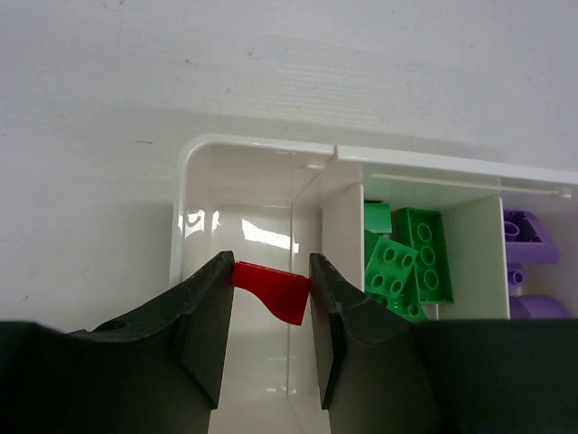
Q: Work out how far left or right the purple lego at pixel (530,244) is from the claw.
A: 0.155 metres to the right.
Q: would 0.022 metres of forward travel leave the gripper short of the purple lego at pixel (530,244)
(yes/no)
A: Yes.
